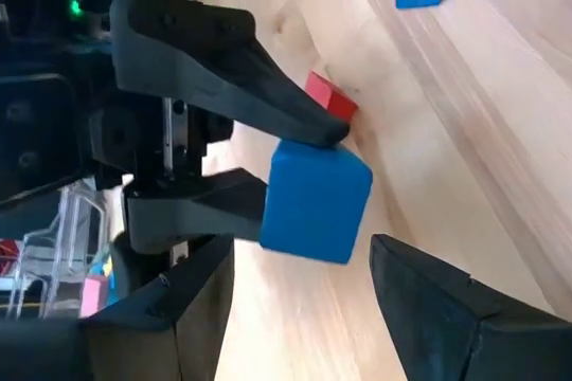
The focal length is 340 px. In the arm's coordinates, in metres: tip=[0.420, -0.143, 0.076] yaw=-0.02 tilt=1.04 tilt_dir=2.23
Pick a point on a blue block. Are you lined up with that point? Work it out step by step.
Blue block: pixel (321, 178)
Spot straight below the gripper: (305, 253)
Gap right in the image ≈ 0.020 m
Gap up in the image ≈ 0.015 m
Image right, in the arm's axes = (cos(yaw), sin(yaw)) = (cos(-0.02), sin(-0.02)) = (1.000, -0.020)
Image up, in the arm's axes = (-sin(yaw), cos(yaw)) = (0.020, 1.000)
Move = gap right * image right + gap up * image up = 0.020 * (1.000, -0.020) + 0.015 * (0.020, 1.000) = (0.020, 0.015) m
New position = tip + move = (0.420, -0.143) + (0.020, 0.015) = (0.440, -0.128) m
Distance to move = sqrt(0.020^2 + 0.015^2) = 0.025 m
Lined up (within 0.02 m)? 0.025 >= 0.02, so no
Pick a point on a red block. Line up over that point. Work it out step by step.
Red block: pixel (321, 90)
Spot straight below the gripper: (305, 253)
Gap right in the image ≈ -0.032 m (measured parallel to the ground, though from here the point appears right of the landing spot)
Gap up in the image ≈ 0.115 m
Image right, in the arm's axes = (cos(yaw), sin(yaw)) = (cos(-0.02), sin(-0.02)) = (1.000, -0.020)
Image up, in the arm's axes = (-sin(yaw), cos(yaw)) = (0.020, 1.000)
Move = gap right * image right + gap up * image up = -0.032 * (1.000, -0.020) + 0.115 * (0.020, 1.000) = (-0.030, 0.116) m
New position = tip + move = (0.420, -0.143) + (-0.030, 0.116) = (0.390, -0.027) m
Distance to move = sqrt((-0.030)^2 + 0.116^2) = 0.120 m
Lined up before the move (within 0.02 m)? 0.120 >= 0.02, so no
